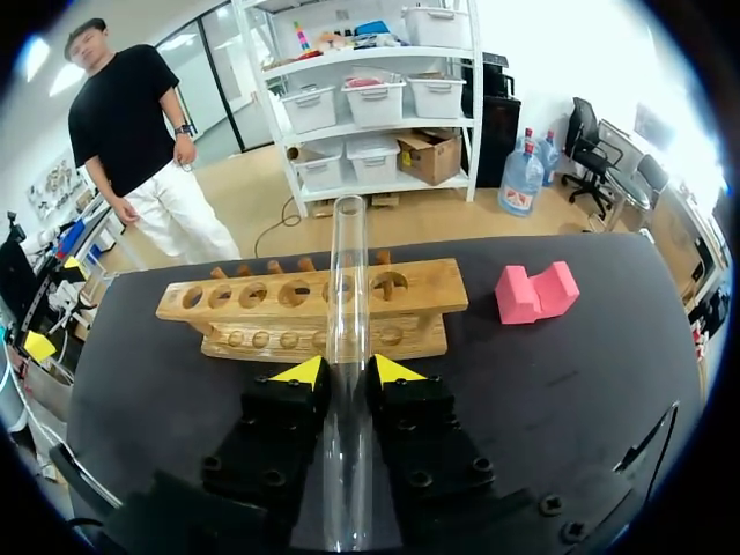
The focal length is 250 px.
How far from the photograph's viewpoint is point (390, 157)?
4.232 ft

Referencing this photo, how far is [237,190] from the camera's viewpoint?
2.179m

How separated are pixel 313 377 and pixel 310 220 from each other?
1.602m

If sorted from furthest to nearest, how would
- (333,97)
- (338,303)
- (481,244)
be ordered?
(333,97), (481,244), (338,303)

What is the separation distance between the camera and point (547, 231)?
1204mm

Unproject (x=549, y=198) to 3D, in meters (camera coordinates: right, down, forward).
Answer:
(1.532, -0.557, 1.403)

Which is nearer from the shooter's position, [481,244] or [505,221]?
[481,244]

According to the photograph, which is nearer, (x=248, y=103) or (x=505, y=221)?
(x=505, y=221)

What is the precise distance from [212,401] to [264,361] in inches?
2.90

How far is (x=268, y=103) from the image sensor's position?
3.297 feet

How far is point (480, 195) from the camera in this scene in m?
1.494

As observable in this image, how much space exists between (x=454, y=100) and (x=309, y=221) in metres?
1.187

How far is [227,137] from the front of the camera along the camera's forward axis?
111.57 inches

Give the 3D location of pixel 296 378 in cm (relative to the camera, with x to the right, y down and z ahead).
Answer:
(-2.2, 4.2, 8.6)

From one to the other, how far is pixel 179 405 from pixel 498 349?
324mm

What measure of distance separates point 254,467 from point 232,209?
224.0 cm

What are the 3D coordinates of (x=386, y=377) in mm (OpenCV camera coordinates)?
(12, 42, 87)

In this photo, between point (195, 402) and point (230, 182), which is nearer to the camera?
point (195, 402)

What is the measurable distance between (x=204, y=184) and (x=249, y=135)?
0.949 metres

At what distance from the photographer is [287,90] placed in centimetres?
131.7

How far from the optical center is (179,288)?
0.174 m

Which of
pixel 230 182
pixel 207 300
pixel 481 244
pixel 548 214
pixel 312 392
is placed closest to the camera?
pixel 312 392

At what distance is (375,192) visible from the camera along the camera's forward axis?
145.5cm
